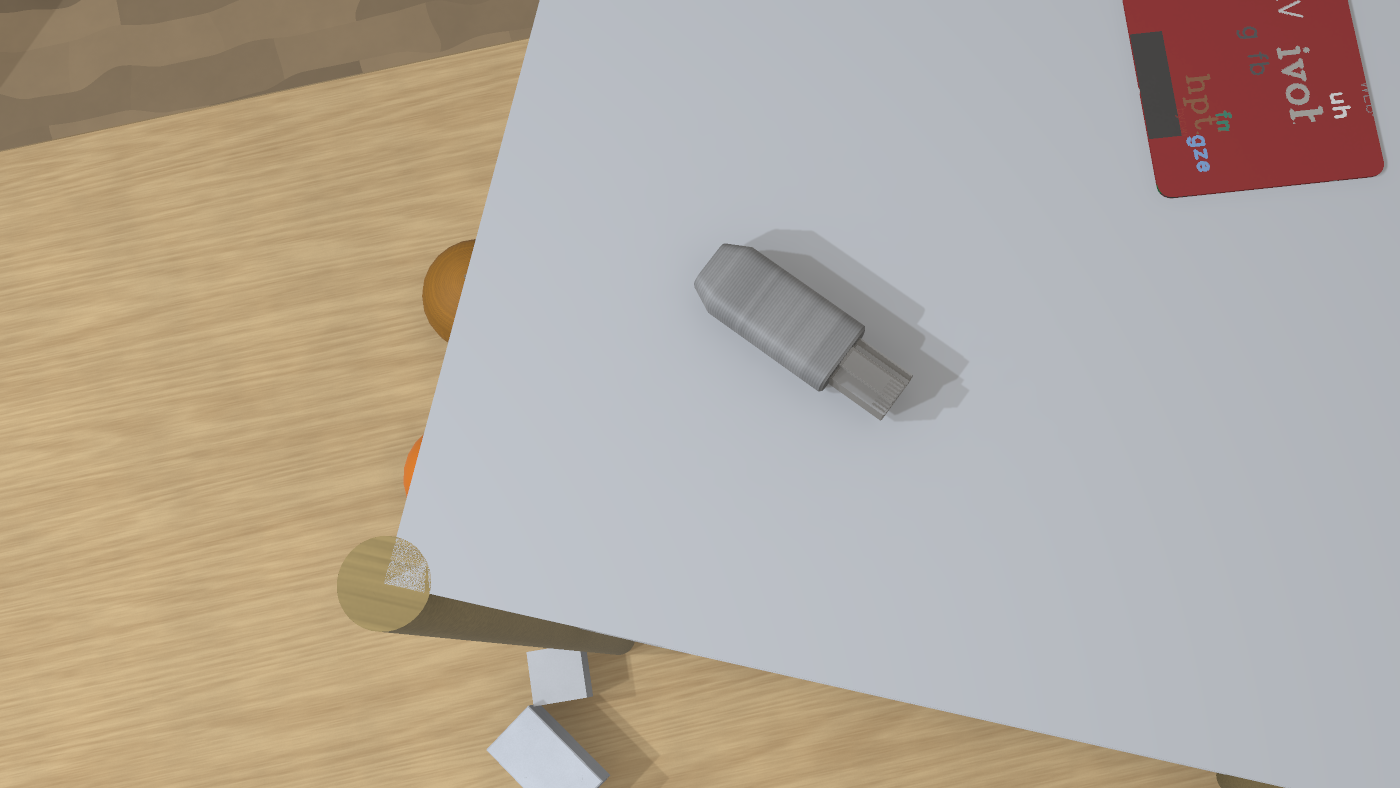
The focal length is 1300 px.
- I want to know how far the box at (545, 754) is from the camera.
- About 78.8 centimetres.
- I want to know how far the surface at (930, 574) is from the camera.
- About 29.3 centimetres.
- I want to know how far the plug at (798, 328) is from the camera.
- About 29.4 centimetres.
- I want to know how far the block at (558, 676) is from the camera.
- About 80.9 centimetres.
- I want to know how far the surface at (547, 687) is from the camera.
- About 80.8 centimetres.
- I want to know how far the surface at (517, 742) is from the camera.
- About 79.0 centimetres.
